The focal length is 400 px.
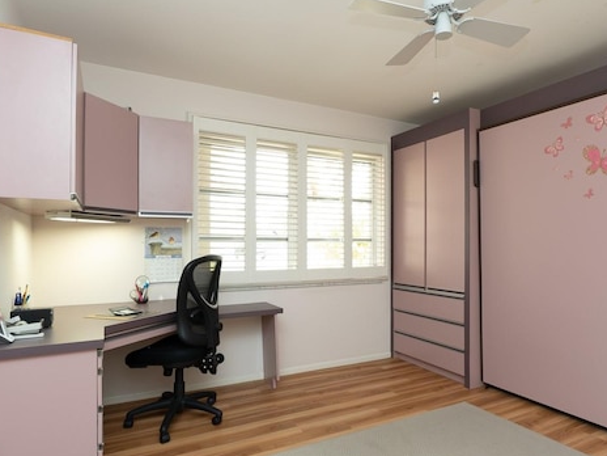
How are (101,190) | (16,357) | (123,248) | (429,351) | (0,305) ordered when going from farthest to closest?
(429,351), (123,248), (101,190), (0,305), (16,357)

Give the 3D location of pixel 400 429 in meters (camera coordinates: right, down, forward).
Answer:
(0.68, 1.40, 2.69)

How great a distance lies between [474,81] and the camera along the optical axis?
3500mm

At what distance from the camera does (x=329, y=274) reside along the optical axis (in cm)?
411

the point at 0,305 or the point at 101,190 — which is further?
the point at 101,190

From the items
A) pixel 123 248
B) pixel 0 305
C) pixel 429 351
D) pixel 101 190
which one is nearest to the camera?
pixel 0 305

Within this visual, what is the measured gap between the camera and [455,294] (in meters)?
3.64

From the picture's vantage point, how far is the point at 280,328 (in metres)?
3.89

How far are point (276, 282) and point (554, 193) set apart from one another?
246 centimetres

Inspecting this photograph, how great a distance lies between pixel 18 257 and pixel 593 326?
3839 mm

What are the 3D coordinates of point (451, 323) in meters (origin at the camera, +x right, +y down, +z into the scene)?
(1.40, 0.90, 3.66)

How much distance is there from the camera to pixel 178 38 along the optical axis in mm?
2862

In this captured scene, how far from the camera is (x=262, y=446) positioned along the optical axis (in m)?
2.50

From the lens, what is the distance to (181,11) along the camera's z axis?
2531 millimetres

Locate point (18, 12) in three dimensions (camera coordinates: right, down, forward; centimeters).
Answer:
(-174, -131, 257)

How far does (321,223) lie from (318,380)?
154 cm

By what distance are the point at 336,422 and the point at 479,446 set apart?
3.15 feet

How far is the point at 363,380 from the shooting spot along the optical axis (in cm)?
369

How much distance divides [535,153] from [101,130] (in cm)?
312

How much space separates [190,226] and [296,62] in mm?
1619

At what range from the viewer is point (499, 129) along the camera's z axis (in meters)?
3.37

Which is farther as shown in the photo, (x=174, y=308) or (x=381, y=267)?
(x=381, y=267)

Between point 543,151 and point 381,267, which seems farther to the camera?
point 381,267
